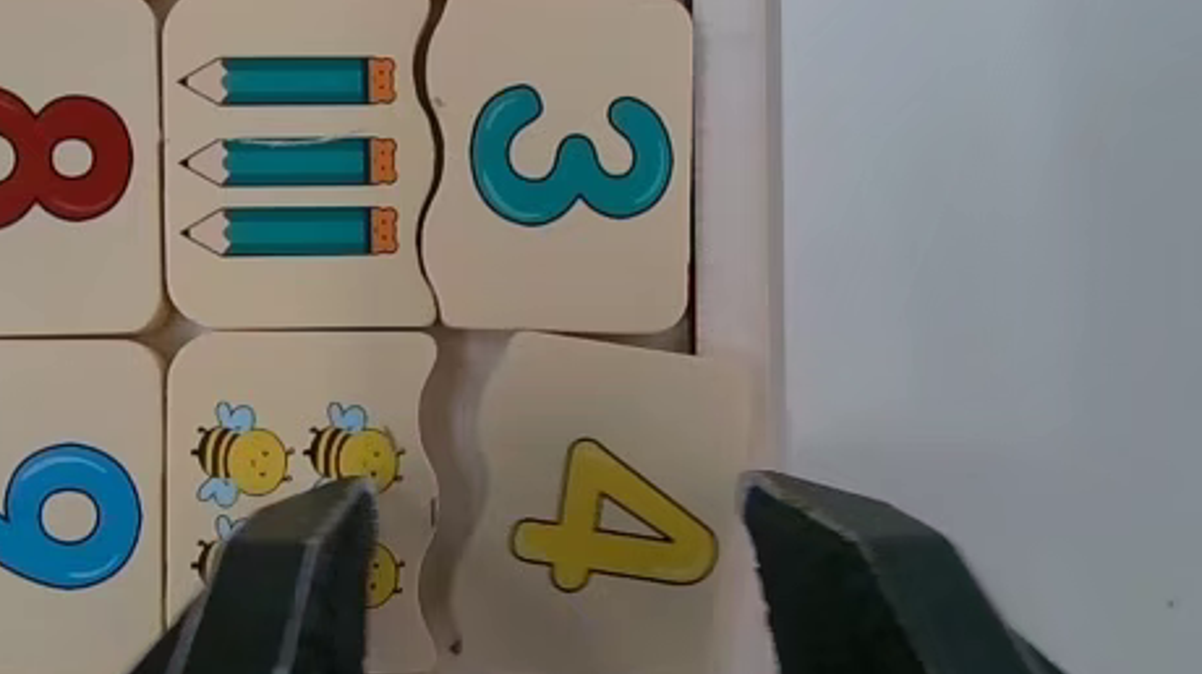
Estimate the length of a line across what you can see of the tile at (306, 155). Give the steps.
True span ≈ 2.8 cm
Edge pixels: (167, 158), (436, 154)
Span in the image = √((436 − 167)² + (158 − 154)²) = 269 px
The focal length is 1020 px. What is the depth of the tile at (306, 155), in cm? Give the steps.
Depth = focal length × true span / span in the image = 1020 × 2.8 / 269 = 10.6 cm
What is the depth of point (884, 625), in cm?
6.9
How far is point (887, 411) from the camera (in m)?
0.110
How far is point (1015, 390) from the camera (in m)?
0.110
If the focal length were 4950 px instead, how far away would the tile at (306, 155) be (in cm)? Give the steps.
Depth = focal length × true span / span in the image = 4950 × 2.8 / 269 = 51.5 cm
